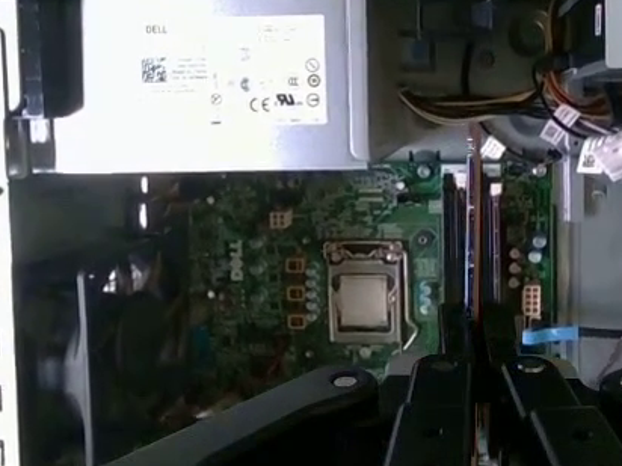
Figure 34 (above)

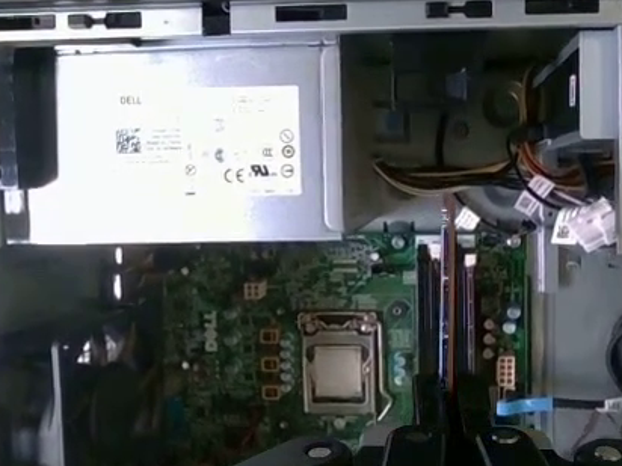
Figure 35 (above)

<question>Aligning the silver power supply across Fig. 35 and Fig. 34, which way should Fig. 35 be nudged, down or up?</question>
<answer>up</answer>
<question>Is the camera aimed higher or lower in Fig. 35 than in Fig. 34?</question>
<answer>higher</answer>
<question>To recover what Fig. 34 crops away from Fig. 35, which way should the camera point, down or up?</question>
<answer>up</answer>
